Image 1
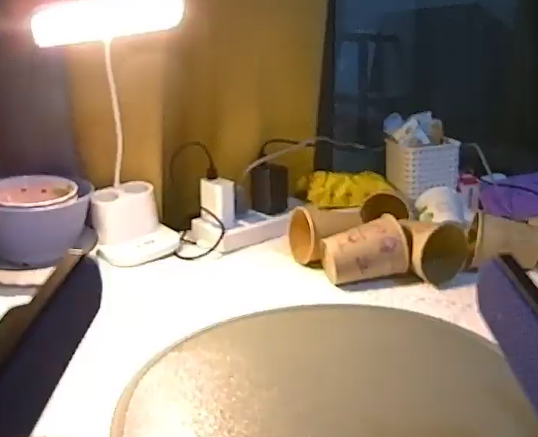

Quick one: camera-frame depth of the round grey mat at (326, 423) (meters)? 0.293 m
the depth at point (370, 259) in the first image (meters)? 0.478 m
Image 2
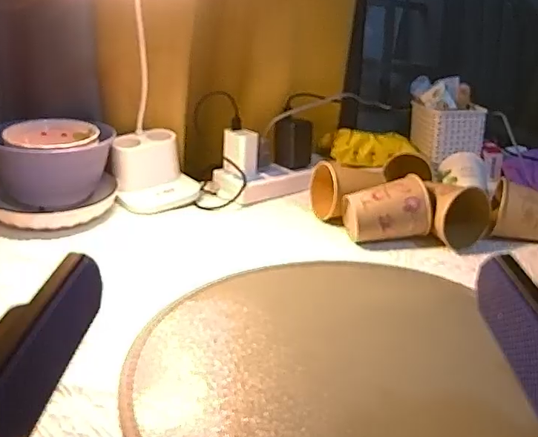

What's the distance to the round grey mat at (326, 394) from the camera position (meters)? 0.281 m
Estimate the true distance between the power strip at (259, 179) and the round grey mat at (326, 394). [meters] 0.361 m
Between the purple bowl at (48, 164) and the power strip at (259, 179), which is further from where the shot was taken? the power strip
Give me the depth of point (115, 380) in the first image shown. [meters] 0.330 m
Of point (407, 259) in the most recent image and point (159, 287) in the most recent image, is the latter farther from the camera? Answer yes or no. no
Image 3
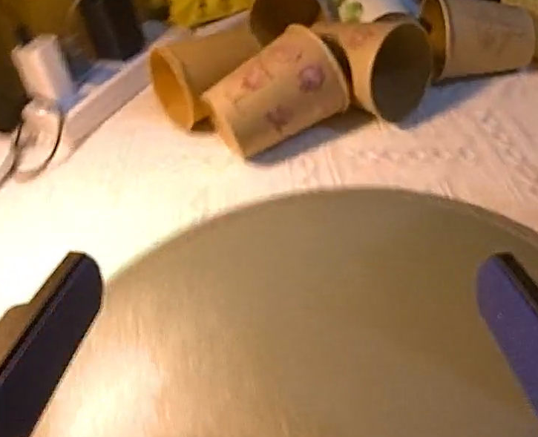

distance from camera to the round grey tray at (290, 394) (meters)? 0.195 m
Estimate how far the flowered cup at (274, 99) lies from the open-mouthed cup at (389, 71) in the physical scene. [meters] 0.093 m
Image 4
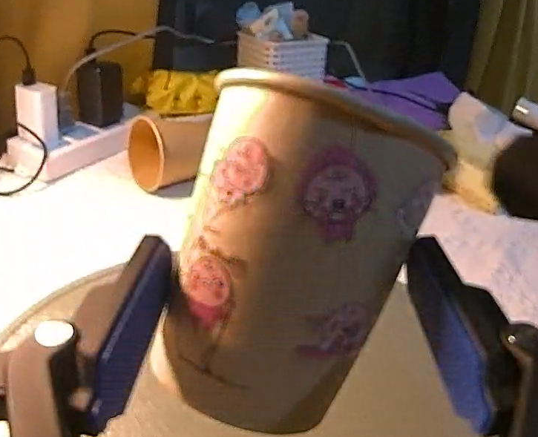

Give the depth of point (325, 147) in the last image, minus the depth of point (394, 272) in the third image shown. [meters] -0.137 m
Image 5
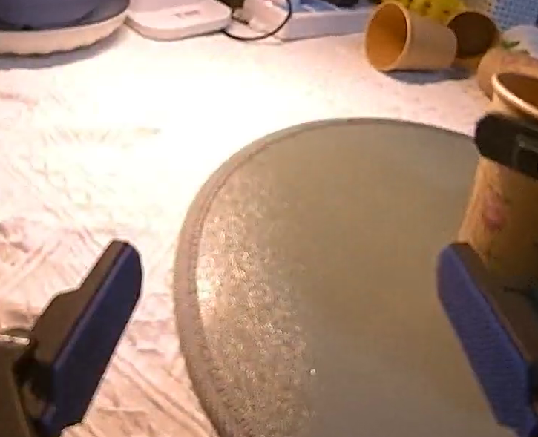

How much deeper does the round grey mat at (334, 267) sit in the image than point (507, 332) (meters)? 0.131 m
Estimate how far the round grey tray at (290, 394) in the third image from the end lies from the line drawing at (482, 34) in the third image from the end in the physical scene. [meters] 0.271 m
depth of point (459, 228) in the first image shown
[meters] 0.480 m
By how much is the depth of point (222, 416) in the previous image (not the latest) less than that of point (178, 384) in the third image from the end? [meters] 0.099 m
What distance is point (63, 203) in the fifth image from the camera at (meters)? 0.205 m
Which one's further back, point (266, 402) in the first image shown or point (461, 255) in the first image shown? point (461, 255) in the first image shown
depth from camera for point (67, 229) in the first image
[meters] 0.481 m
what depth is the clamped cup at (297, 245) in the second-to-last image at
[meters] 0.095 m
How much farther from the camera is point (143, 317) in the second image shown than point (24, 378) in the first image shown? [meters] 0.268 m
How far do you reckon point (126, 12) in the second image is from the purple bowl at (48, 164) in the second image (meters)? 0.203 m
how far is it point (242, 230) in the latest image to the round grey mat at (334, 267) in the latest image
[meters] 0.047 m
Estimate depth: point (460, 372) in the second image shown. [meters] 0.295 m
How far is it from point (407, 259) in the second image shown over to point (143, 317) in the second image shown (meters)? 0.267 m
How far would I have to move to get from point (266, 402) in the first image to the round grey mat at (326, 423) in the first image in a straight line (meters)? 0.048 m
